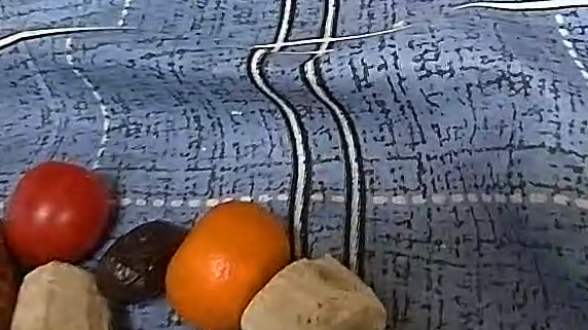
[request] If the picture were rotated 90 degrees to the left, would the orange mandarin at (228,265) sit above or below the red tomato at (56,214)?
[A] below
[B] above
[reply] B
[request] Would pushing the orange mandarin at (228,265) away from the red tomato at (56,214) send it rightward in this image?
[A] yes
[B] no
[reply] A
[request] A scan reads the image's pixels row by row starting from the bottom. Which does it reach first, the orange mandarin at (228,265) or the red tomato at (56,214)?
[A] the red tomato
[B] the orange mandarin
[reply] B
